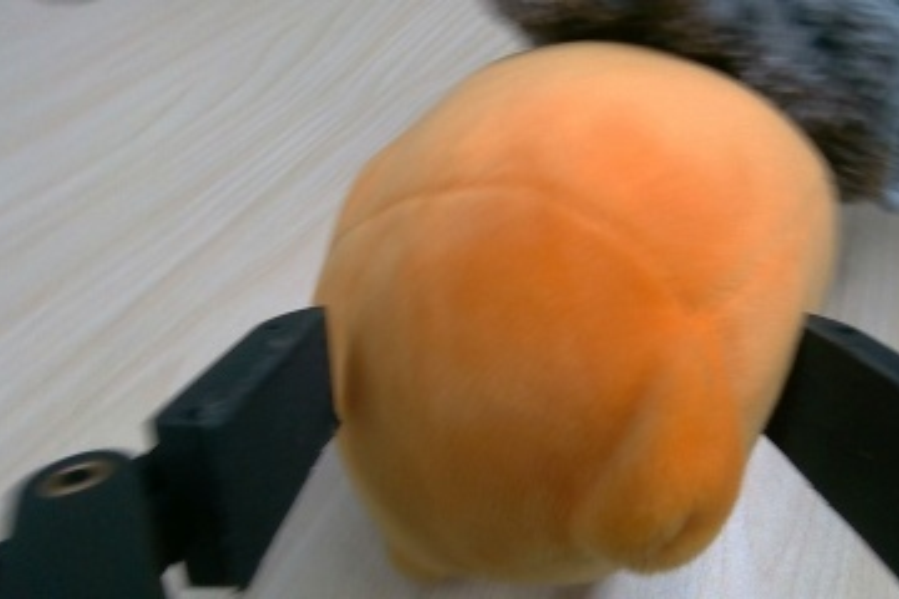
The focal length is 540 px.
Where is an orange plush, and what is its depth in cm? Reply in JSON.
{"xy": [583, 255], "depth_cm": 7.4}
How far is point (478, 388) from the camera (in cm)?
7.8
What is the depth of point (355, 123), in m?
0.266
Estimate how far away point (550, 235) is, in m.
0.075
